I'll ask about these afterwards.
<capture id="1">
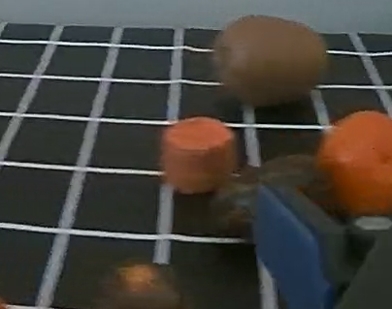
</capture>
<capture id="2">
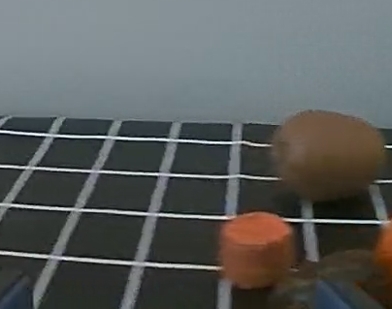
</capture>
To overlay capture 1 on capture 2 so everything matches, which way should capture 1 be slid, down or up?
down
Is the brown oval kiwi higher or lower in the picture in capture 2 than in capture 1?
lower
